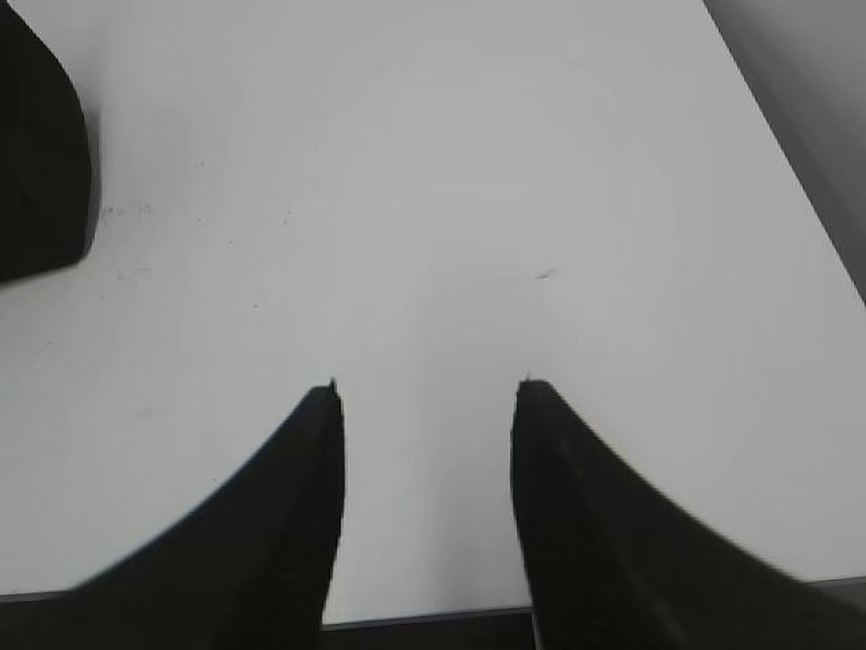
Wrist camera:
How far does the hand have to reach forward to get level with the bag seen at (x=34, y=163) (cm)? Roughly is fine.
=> Around 29 centimeters forward.
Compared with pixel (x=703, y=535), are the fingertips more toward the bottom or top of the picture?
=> The fingertips are closer to the top edge than pixel (x=703, y=535).
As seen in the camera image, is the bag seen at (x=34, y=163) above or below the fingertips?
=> In the camera image, the bag seen at (x=34, y=163) is above the fingertips.
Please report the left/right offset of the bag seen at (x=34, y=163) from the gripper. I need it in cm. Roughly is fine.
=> Looks like 22 centimeters left.
